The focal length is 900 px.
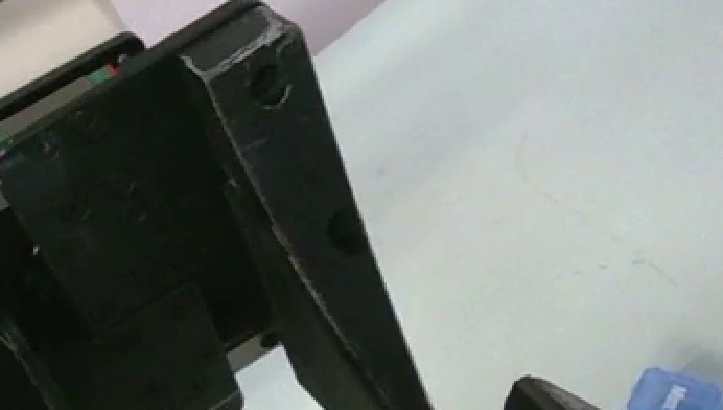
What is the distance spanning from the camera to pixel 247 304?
208 mm

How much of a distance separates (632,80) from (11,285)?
53.9cm

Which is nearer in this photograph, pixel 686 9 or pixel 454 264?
pixel 454 264

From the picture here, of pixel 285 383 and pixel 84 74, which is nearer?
pixel 84 74

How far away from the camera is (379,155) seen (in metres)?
0.70

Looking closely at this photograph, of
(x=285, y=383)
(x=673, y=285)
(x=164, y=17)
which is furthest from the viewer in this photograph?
(x=164, y=17)

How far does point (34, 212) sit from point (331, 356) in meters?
0.07

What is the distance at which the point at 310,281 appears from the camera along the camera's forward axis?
0.17m

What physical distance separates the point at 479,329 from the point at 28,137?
43.7 cm

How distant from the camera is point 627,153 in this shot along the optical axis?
60.4 centimetres

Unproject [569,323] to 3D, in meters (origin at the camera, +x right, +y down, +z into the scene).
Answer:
(0.119, 0.070, 0.542)

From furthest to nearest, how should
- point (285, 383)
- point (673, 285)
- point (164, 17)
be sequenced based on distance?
point (164, 17)
point (285, 383)
point (673, 285)

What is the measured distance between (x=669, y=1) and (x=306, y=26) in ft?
1.04

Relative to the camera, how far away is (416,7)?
79.3 centimetres

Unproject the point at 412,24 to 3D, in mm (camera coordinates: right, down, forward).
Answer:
(39, -149, 783)

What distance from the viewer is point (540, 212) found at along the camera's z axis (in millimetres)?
602

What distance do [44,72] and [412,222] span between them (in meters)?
0.48

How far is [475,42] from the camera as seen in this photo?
2.405ft

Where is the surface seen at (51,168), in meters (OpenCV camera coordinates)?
(-0.057, -0.007, 0.161)

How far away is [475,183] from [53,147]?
0.50m

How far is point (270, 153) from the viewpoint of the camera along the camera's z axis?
169 mm

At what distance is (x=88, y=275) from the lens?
0.18 m

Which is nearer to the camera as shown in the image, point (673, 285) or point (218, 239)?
point (218, 239)
